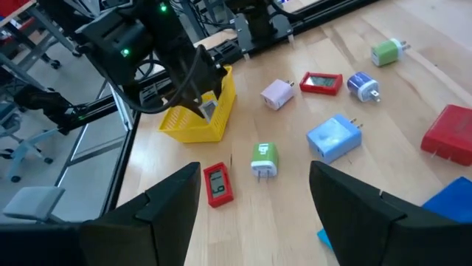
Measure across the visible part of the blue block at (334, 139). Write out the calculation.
Real span ≈ 4.9 cm
Opposite edges: (324, 122), (344, 154)
Span in pixels = sqrt((344 - 324)^2 + (154 - 122)^2) = 38 px
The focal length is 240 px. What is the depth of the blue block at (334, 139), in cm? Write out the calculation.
Depth = focal length * real span / span in pixels = 240 * 4.9 / 38 = 30.9 cm
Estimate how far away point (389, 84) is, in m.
0.362
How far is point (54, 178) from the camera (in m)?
2.207
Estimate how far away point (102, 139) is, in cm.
229.1
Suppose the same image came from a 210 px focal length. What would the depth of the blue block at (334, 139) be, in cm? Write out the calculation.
Depth = focal length * real span / span in pixels = 210 * 4.9 / 38 = 27.1 cm
